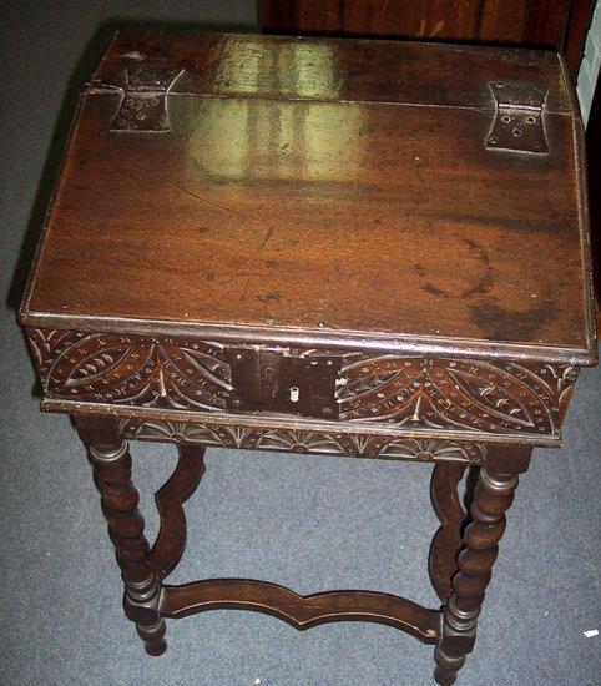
Estimate the actual length of the slanted wooden lid. In m, please. Round it.
Answer: About 0.7 metres
wondering how long the carved frieze seen at (304, 382) is
In m, please. Round it.
Answer: About 0.7 metres
